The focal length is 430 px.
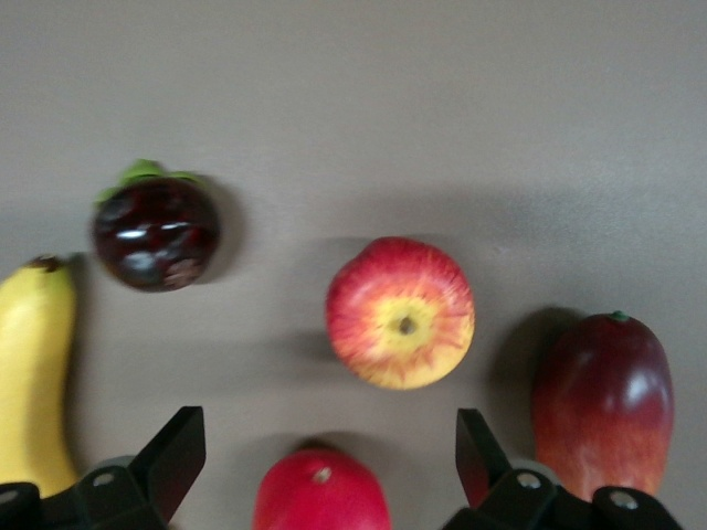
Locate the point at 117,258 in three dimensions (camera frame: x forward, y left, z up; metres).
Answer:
(0.202, 0.113, 0.005)

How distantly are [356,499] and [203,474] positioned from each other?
0.11m

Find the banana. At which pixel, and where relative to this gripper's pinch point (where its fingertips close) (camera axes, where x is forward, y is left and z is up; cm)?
(34,374), offset (6.3, 16.2, 0.6)

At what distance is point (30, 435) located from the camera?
233 millimetres

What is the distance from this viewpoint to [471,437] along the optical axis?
130mm

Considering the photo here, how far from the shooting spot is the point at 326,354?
255 mm

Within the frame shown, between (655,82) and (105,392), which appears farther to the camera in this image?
(105,392)

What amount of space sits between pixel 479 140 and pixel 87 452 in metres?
0.30

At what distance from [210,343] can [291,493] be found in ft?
0.32

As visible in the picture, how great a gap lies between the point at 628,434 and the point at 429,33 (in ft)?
0.75

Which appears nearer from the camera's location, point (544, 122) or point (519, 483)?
point (519, 483)

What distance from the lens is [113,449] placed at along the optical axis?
26.3 cm

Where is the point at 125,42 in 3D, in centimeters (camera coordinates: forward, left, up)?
(23.4, 12.8, 12.5)

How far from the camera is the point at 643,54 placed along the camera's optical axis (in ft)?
0.77

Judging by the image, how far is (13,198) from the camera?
245 millimetres

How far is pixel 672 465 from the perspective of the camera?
26.3 cm

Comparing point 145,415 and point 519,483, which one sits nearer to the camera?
point 519,483

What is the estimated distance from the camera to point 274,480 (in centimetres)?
22.3
